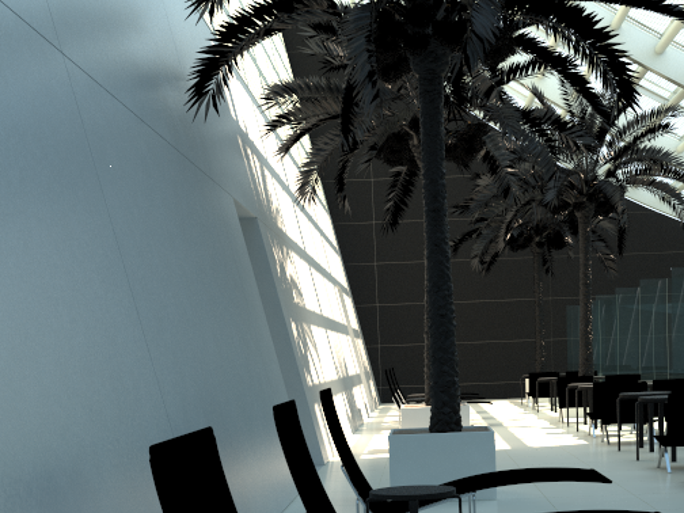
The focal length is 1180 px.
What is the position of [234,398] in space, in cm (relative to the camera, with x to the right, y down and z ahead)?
(-90, 117, 985)

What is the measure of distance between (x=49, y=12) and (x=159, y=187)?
2085 mm

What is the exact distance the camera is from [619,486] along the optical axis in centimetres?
1145

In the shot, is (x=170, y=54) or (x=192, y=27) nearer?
(x=170, y=54)

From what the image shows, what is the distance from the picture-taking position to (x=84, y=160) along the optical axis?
283 inches

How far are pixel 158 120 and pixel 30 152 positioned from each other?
4136 mm

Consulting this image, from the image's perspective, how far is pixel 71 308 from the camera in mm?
5945

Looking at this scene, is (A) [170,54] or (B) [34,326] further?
(A) [170,54]

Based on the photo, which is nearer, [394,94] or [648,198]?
[394,94]

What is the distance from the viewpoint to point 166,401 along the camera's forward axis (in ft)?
24.1

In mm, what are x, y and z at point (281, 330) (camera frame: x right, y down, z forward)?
(-779, 960, 15513)

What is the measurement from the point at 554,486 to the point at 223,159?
5255mm

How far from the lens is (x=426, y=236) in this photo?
1171cm

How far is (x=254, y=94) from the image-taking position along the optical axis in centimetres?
2077

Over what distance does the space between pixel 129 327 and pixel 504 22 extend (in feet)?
19.4

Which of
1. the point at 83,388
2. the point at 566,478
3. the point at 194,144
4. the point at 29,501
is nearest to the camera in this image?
the point at 29,501

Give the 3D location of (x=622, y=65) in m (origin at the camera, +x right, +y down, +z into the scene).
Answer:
(2.55, -1.70, 11.16)

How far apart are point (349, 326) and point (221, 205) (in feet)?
61.9

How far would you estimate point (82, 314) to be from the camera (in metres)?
6.11

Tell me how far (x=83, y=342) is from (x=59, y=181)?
969mm

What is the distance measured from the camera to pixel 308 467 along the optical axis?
20.7ft

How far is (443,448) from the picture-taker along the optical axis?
1090 cm

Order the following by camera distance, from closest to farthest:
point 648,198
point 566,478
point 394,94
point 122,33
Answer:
1. point 566,478
2. point 122,33
3. point 394,94
4. point 648,198
